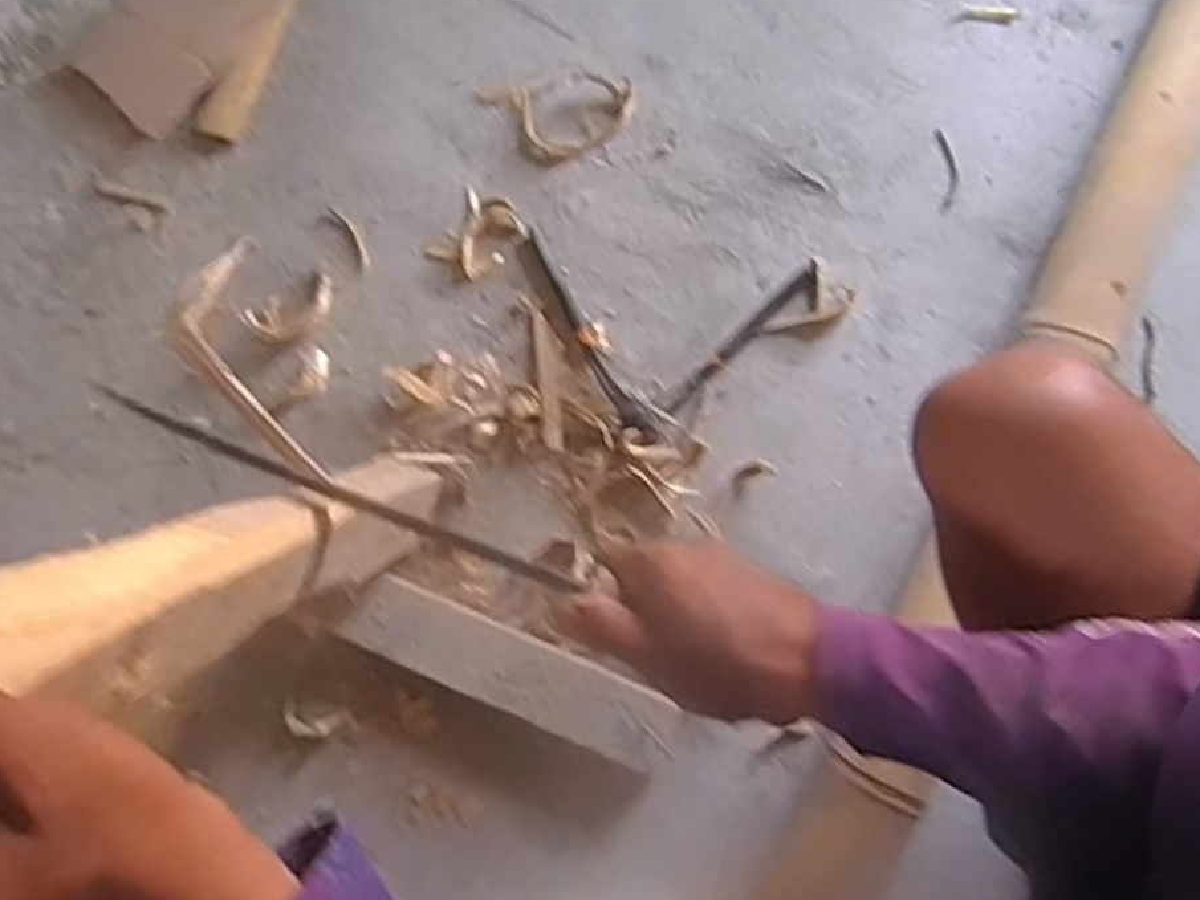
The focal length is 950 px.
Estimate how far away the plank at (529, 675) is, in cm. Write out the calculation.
Edge pixels: (354, 603), (670, 745)
True span ≈ 27.2 cm
Apparent span = √((670 - 354)² + (745 - 603)²) = 346 px
Depth = focal length × true span / apparent span = 950 × 27.2 / 346 = 74.7 cm
